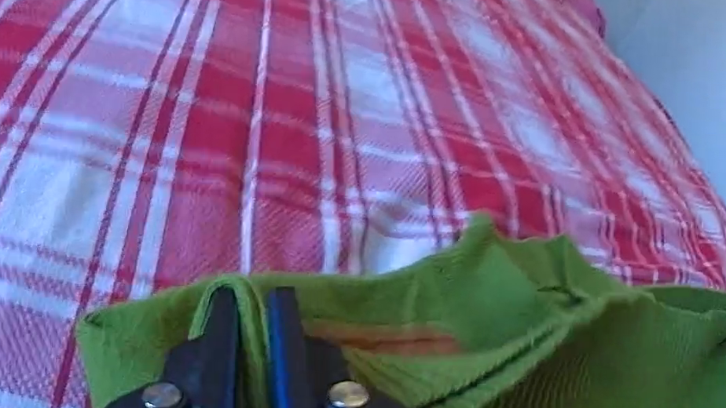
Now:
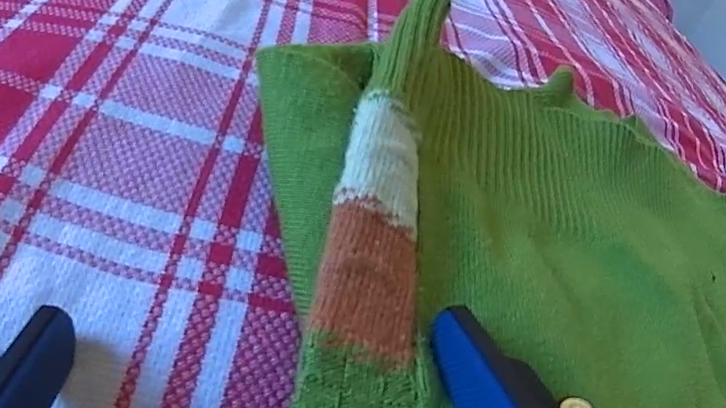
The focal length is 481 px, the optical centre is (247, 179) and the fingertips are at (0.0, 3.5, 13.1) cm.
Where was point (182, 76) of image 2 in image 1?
[12, 324]
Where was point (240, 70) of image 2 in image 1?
[78, 303]
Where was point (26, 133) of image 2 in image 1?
out of view
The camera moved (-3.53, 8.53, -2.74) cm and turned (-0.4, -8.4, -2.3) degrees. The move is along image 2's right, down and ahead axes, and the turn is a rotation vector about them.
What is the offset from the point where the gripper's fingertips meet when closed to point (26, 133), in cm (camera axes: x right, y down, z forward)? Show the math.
Match in image 1: out of view, so can't triangulate
Depth by eye ≈ 14.7 cm
Right of the camera ≈ -7.3 cm
Down from the camera ≈ -1.5 cm
From the fingertips = (right, down, depth) - fingertips = (-7.3, -1.5, 14.7) - (0.0, 3.5, 13.1) = (-7.3, -5.0, 1.6) cm
Would the fingertips close on that exact spot? no
